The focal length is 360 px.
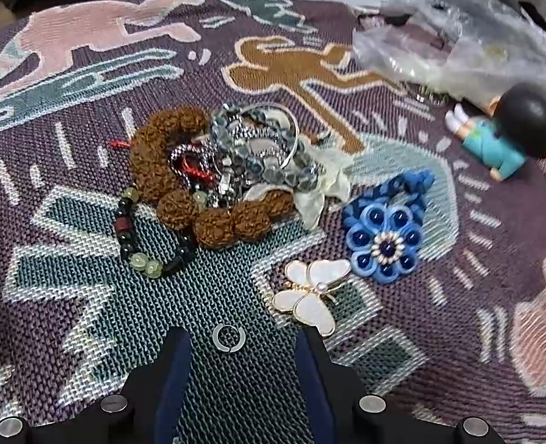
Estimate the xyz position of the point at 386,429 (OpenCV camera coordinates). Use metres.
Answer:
(0.026, 0.044, 0.064)

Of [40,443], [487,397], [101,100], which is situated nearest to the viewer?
[40,443]

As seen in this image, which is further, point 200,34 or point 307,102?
point 200,34

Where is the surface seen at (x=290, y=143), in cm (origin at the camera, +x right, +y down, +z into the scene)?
(1.0, -4.5, 19.9)

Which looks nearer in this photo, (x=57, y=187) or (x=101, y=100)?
(x=57, y=187)

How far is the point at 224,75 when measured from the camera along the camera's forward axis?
26.7 cm

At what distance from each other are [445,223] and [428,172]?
0.117ft

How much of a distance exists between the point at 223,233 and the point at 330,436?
102 mm

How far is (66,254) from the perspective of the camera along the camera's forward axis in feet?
0.48

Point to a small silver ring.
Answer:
(227, 337)

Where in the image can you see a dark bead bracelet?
(154, 246)

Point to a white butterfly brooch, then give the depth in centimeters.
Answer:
(309,295), 15.0 centimeters

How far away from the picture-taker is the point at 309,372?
0.309 feet

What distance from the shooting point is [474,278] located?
181 millimetres

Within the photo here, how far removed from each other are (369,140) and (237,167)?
4.56 inches

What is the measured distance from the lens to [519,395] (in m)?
0.14

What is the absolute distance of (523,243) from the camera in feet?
0.69

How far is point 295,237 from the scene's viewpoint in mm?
177

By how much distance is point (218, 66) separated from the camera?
0.913 ft

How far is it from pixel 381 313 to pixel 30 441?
0.15 meters
